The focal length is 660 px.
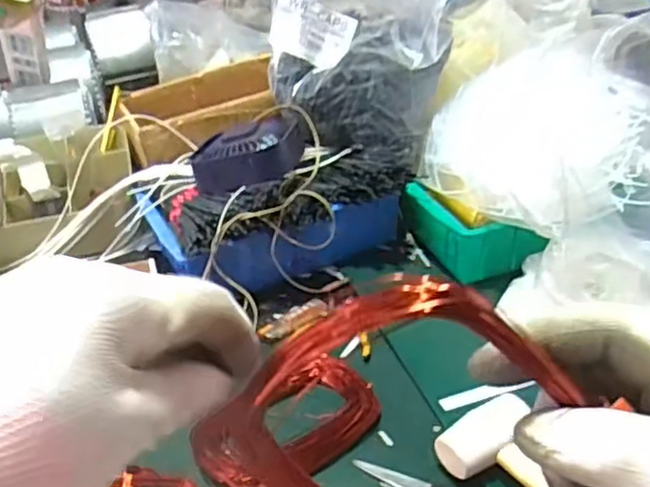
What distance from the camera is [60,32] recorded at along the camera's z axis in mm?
1267

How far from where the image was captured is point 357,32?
0.84m

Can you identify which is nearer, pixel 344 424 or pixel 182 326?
pixel 182 326

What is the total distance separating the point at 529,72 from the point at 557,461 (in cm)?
69.6

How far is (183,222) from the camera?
2.532 ft

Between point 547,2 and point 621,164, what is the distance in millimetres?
347

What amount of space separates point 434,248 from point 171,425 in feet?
2.13

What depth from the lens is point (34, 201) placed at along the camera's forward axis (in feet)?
2.83

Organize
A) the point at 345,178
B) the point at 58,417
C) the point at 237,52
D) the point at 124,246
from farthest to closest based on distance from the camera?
the point at 237,52 > the point at 124,246 > the point at 345,178 > the point at 58,417

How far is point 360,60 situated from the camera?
0.82 metres

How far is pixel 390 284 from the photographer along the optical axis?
800mm

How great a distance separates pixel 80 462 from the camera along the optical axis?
0.634ft

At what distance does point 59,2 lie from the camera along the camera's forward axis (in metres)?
1.40

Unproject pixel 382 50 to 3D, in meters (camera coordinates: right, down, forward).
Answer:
(0.063, -0.218, 0.823)

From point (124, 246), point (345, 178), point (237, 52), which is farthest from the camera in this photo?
point (237, 52)

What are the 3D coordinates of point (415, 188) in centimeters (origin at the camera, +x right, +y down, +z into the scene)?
(10.6, -6.1, 83.6)

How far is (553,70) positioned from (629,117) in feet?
0.33

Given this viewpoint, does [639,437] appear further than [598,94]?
No

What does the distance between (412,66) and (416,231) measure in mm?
201

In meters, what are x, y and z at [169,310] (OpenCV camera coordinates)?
(-0.053, 0.023, 0.221)

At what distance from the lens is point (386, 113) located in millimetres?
828

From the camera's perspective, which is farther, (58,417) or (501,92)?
(501,92)

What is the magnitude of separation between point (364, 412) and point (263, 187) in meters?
0.28
